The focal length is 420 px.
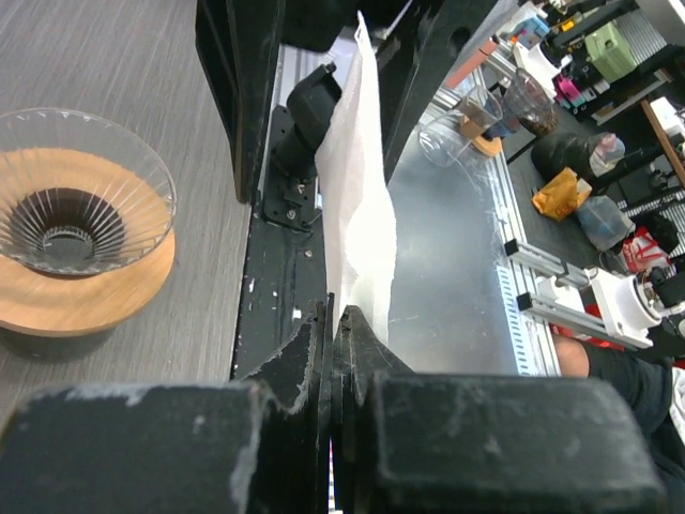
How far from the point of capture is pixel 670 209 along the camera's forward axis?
343.4cm

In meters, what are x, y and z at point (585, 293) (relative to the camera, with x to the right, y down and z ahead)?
(0.525, 0.075, 0.903)

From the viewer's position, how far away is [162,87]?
509mm

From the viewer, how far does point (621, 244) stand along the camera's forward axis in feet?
11.413

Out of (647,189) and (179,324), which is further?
(647,189)

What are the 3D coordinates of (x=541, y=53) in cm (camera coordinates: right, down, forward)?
(58.5, -61.1, 123.2)

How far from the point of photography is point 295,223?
525 mm

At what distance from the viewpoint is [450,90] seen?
961 mm

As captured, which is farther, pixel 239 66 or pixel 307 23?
pixel 307 23

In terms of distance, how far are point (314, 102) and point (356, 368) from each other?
411 millimetres

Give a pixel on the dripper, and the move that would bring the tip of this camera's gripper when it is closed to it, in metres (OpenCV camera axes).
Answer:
(80, 177), offset (-0.156, -0.068, 0.103)

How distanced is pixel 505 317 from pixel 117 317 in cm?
62.3

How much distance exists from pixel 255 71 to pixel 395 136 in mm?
59

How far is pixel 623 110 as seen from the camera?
13.452 ft

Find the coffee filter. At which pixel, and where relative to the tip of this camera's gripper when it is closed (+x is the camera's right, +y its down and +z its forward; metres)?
[359,214], offset (0.008, -0.032, -0.017)

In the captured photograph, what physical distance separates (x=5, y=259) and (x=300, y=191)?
36.2 centimetres

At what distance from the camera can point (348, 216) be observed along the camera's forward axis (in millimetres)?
134

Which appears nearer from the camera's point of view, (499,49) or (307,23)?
(307,23)

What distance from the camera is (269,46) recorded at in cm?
13.6
